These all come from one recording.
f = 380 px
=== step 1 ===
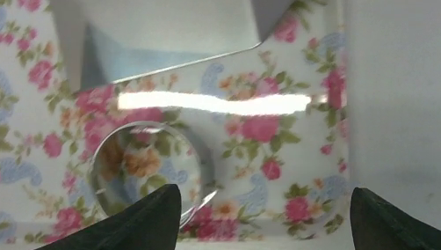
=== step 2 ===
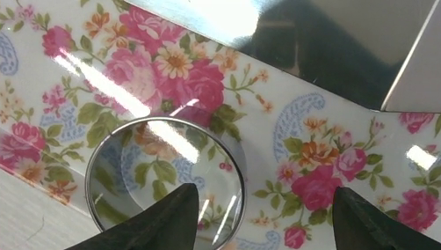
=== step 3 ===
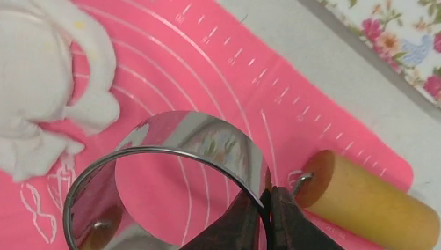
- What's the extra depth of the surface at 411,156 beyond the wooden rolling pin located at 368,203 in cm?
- The surface at 411,156 is farther by 4.6 centimetres.
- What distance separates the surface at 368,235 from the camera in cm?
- About 22.2 centimetres.
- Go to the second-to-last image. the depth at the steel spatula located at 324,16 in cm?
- Roughly 17.7 centimetres from the viewpoint.
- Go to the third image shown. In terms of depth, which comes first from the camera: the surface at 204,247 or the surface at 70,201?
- the surface at 204,247
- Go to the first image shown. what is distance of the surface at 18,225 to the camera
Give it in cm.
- Maybe 28.9 centimetres.
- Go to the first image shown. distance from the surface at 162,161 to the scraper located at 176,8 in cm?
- Looks like 10.1 centimetres.
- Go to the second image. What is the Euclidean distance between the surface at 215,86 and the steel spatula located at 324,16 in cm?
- About 6.1 centimetres.
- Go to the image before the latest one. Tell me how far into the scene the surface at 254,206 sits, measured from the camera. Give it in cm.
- 20.1 centimetres, roughly.
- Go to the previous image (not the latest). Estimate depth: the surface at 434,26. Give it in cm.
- That's 16.7 centimetres.
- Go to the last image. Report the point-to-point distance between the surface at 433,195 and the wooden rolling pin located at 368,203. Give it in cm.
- About 9.1 centimetres.
